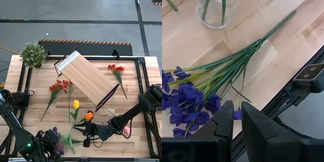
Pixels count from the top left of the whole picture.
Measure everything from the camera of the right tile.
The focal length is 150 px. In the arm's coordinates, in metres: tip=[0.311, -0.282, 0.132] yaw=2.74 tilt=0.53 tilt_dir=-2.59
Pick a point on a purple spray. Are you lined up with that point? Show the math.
Purple spray: at (181, 97)
Going straight down, the gripper lands at: (210, 102)
Gap right in the image ≈ -0.039 m
Gap up in the image ≈ 0.006 m
Image right, in the arm's axes = (cos(yaw), sin(yaw)) = (cos(2.74), sin(2.74)) = (-0.920, 0.391)
Image up, in the arm's axes = (-sin(yaw), cos(yaw)) = (-0.391, -0.920)
Move = gap right × image right + gap up × image up = -0.039 × (-0.920, 0.391) + 0.006 × (-0.391, -0.920) = (0.034, -0.021) m
Target = tip + move = (0.311, -0.282) + (0.034, -0.021) = (0.345, -0.303) m
Length of the move = √(0.034² + (-0.021)²) = 0.040 m
Lined up (within 0.02 m)? 0.040 ≥ 0.02, so no
